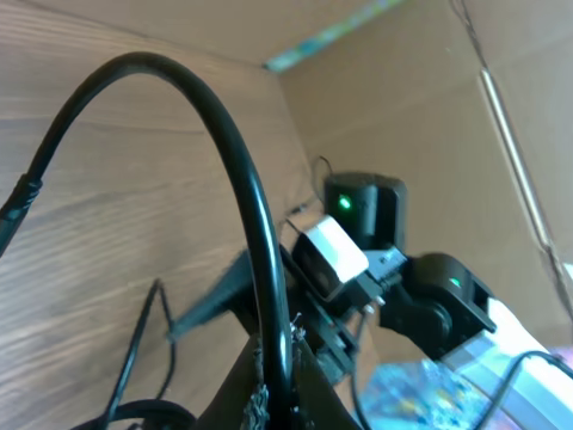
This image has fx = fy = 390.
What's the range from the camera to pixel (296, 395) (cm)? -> 6.4
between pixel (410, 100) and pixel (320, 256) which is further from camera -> pixel (410, 100)
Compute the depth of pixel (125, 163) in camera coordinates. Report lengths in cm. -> 52.9
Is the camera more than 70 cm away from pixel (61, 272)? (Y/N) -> N
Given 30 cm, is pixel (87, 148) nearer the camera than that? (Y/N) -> N
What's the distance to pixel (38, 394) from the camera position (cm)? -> 36.4
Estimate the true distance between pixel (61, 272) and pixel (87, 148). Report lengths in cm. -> 16.4
